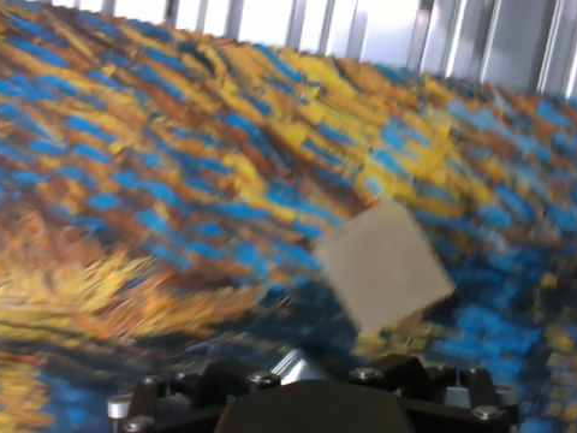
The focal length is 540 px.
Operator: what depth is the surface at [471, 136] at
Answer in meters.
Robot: It's about 0.349 meters away.
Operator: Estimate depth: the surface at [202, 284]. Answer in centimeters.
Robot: Its depth is about 37.1 centimeters.
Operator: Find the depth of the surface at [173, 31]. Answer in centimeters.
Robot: About 35.2 centimeters from the camera.
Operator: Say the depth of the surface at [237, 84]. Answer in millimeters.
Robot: Maybe 354 millimeters.
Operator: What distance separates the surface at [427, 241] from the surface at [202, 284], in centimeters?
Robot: Just about 15.4 centimeters.
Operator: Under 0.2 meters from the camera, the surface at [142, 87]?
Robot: Nope
